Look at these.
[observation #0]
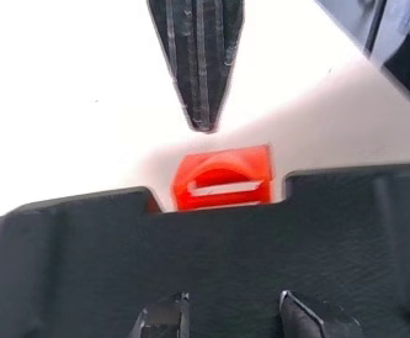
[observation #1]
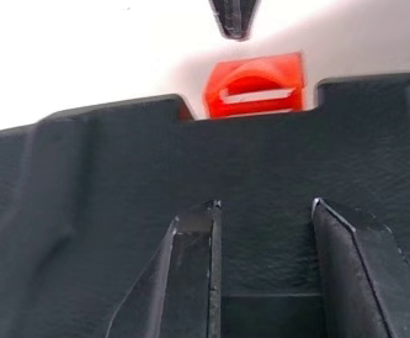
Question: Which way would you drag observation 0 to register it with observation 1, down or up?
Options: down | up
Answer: up

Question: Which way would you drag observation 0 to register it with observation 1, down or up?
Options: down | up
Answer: up

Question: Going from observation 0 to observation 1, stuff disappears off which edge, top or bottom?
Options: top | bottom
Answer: top

